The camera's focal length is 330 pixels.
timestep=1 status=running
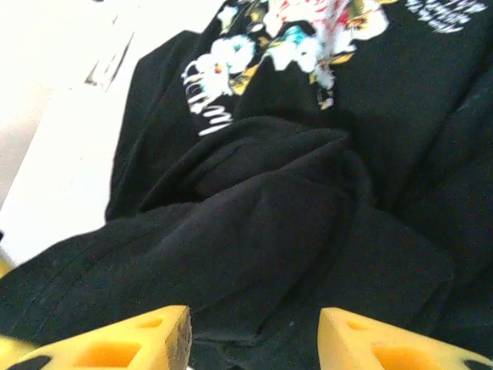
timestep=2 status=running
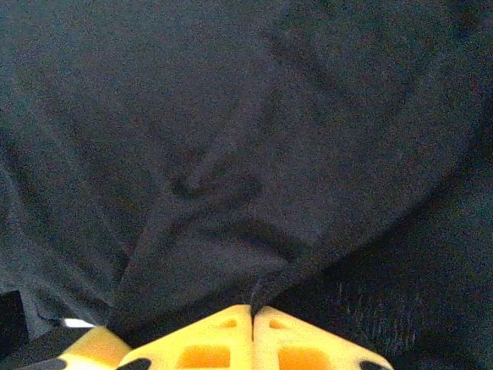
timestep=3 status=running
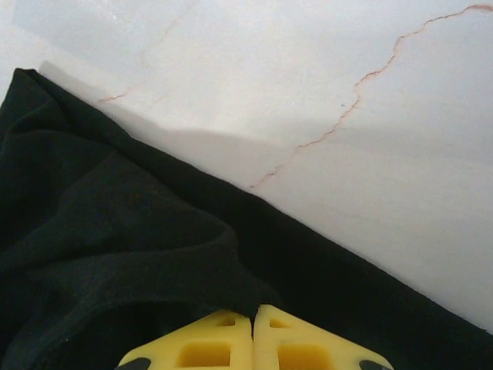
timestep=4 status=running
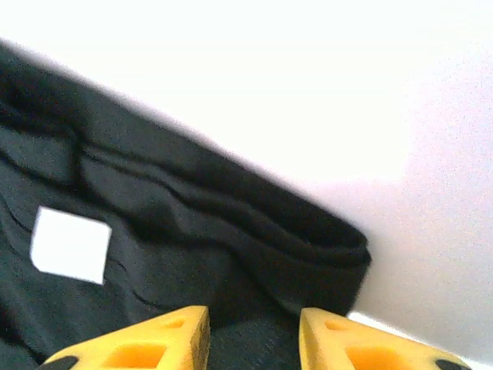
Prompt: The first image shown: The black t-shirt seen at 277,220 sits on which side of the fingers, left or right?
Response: Right.

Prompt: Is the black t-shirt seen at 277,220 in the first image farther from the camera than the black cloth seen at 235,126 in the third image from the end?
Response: No.

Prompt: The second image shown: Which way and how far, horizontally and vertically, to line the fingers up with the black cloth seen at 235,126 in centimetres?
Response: 1.1 centimeters left, 2.7 centimeters up.

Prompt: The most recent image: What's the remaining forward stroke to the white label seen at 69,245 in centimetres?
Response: 4.0 centimeters.

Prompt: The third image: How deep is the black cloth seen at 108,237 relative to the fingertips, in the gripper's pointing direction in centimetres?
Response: 6.1 centimeters.

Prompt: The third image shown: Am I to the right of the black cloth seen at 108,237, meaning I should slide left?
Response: Yes.

